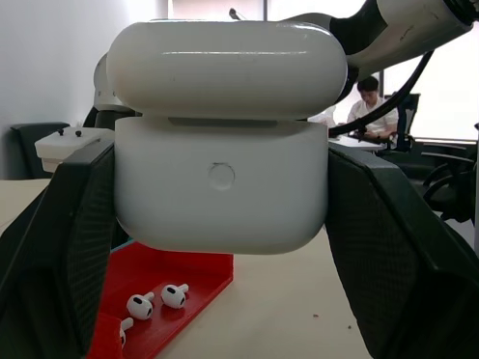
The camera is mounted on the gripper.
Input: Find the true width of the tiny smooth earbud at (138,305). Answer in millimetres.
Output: approx. 18 mm
